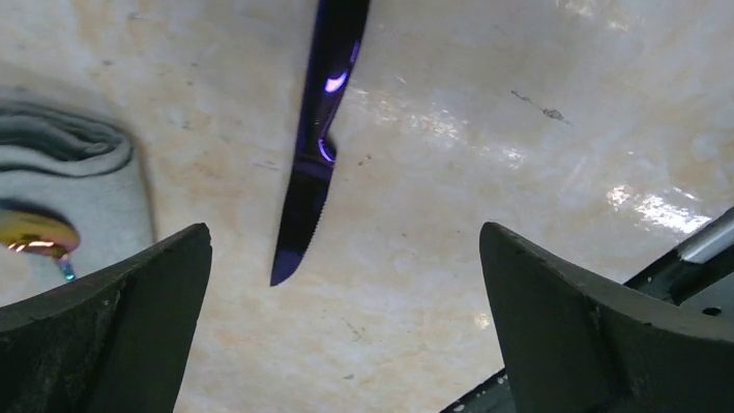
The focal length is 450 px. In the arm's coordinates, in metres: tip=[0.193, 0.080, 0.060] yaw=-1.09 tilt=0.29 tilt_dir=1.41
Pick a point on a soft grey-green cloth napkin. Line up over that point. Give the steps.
Soft grey-green cloth napkin: at (32, 154)
Going straight down, the gripper lands at: (377, 138)
Error right in the image ~ -0.150 m
Error up in the image ~ -0.012 m
Image right, in the arm's axes = (cos(yaw), sin(yaw)) = (cos(-1.09), sin(-1.09)) = (0.462, -0.887)
Image up, in the arm's axes = (-sin(yaw), cos(yaw)) = (0.887, 0.462)
Move = error right * image right + error up * image up = -0.150 * (0.462, -0.887) + (-0.012) * (0.887, 0.462) = (-0.080, 0.128) m
Target = tip + move = (0.193, 0.080) + (-0.080, 0.128) = (0.113, 0.208) m
Distance to move = sqrt((-0.080)**2 + 0.128**2) = 0.151 m
Lined up already (within 0.02 m)? 0.151 >= 0.02, so no
